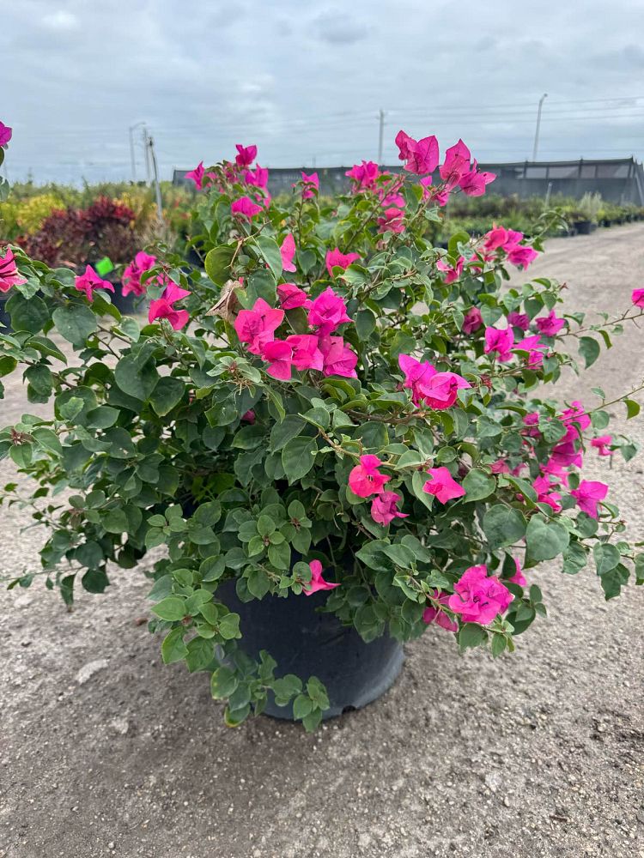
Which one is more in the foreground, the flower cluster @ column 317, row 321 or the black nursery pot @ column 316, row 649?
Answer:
flower cluster
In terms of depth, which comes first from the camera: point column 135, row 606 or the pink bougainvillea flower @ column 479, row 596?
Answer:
pink bougainvillea flower @ column 479, row 596
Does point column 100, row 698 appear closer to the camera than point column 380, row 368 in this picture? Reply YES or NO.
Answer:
NO
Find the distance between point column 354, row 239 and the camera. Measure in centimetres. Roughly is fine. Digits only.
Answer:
168
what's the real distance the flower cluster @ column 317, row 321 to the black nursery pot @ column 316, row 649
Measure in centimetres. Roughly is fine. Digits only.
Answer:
73
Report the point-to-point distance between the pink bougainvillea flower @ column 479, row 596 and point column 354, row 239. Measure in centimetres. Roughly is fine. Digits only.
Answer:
67
